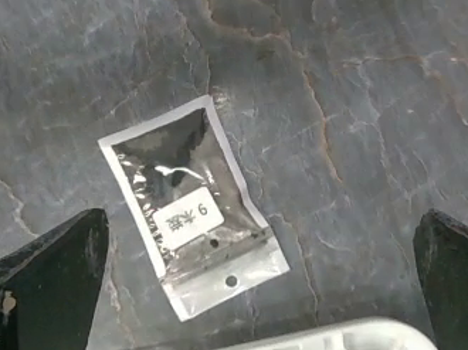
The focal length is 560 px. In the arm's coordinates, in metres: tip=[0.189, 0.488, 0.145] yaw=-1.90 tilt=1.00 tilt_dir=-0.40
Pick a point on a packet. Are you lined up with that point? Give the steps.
Packet: at (214, 247)
Where the gripper would land if lowered straight down: (235, 220)
Offset right in the picture: about -0.009 m
Offset up in the picture: about -0.013 m
Picture right, in the arm's axes = (cos(yaw), sin(yaw)) = (cos(-1.90), sin(-1.90)) = (-0.323, -0.946)
Picture up, in the arm's axes = (-sin(yaw), cos(yaw)) = (0.946, -0.323)
Move = offset right * picture right + offset up * picture up = -0.009 * (-0.323, -0.946) + (-0.013) * (0.946, -0.323) = (-0.009, 0.013) m
Goal = tip + move = (0.189, 0.488) + (-0.009, 0.013) = (0.180, 0.501) m
Distance to move = sqrt((-0.009)^2 + 0.013^2) = 0.016 m
Lined up (within 0.02 m)? 0.016 < 0.02, so yes
